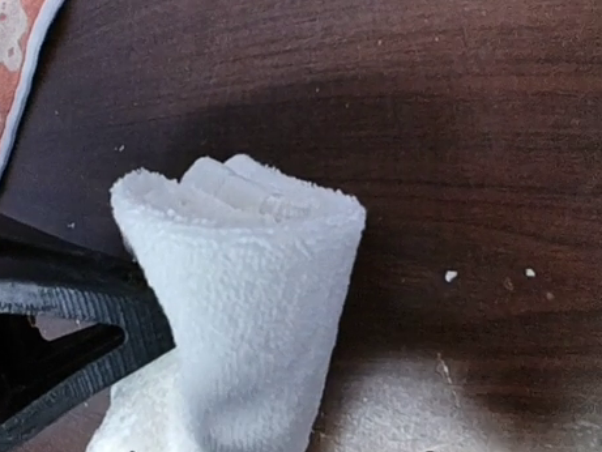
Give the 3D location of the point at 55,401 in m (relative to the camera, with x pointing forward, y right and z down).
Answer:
(0.102, -0.067, 0.048)

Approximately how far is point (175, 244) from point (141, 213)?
1.4 cm

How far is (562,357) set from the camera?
10.0 centimetres

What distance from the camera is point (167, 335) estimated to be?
0.111 metres

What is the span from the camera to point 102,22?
16.9 cm

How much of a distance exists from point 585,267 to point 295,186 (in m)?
0.079

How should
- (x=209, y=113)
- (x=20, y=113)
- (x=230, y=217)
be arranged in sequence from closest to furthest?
(x=230, y=217)
(x=209, y=113)
(x=20, y=113)

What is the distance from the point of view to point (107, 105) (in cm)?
16.8

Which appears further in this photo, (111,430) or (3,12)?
(3,12)

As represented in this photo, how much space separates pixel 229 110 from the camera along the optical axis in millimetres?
141

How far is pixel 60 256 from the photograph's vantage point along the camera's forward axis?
11.1 centimetres

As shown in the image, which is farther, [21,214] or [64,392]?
[21,214]

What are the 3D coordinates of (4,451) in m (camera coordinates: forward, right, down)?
(0.095, -0.084, 0.064)

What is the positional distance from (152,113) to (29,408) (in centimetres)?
11.1

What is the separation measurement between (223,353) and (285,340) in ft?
0.043

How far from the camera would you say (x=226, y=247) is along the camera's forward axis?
83 mm

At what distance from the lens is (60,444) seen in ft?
0.674

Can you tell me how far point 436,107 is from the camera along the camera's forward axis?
0.369ft

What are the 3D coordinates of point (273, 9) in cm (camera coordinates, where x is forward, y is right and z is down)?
(13.2, -0.8, -7.0)

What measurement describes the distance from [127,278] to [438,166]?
0.089 m

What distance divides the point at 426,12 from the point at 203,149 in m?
0.084

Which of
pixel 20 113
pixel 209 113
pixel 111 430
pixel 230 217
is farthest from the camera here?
pixel 20 113
